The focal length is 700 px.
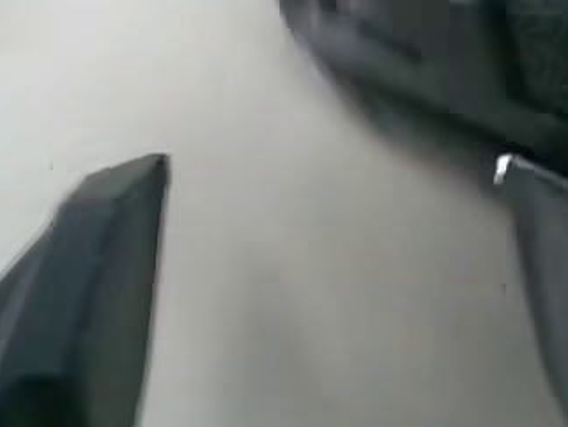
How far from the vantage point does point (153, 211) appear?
0.09 metres

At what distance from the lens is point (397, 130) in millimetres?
131

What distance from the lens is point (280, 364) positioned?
10.8cm

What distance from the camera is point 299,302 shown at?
11.4cm

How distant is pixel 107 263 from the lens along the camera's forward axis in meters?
0.07

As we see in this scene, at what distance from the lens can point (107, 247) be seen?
2.88 inches

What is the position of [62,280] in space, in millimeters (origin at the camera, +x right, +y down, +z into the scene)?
(-22, 7, 69)

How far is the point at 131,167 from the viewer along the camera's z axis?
94 mm

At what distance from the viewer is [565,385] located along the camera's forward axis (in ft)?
0.27

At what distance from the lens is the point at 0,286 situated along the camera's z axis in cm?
7.0

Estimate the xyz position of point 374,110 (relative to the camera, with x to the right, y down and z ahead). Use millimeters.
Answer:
(17, -20, 134)

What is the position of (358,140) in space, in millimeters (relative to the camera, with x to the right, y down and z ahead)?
(14, -14, 134)
